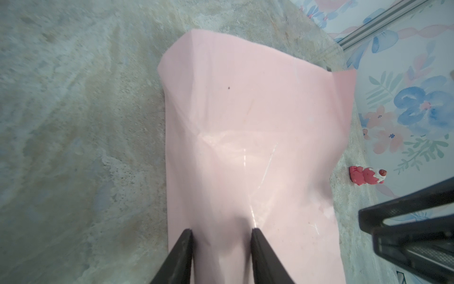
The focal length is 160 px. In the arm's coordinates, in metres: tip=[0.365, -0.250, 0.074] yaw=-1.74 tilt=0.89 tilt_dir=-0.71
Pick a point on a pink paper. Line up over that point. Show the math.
Pink paper: pixel (259, 109)
Going straight down, the gripper lands at: (183, 221)
Offset right in the picture ≈ 0.014 m
Offset up in the picture ≈ 0.072 m
Picture right, in the arm's axes = (cos(yaw), sin(yaw)) = (cos(-1.74), sin(-1.74)) = (-0.168, -0.986)
Picture up, in the arm's axes = (-sin(yaw), cos(yaw)) = (0.986, -0.168)
Move = offset right × picture right + offset up × picture up = 0.014 × (-0.168, -0.986) + 0.072 × (0.986, -0.168) = (0.069, -0.026) m
Target = tip + move = (0.365, -0.250) + (0.069, -0.026) = (0.434, -0.276) m
Length of the move = √(0.069² + (-0.026)²) = 0.074 m
Lined up before moving (within 0.02 m)? 0.074 ≥ 0.02, so no
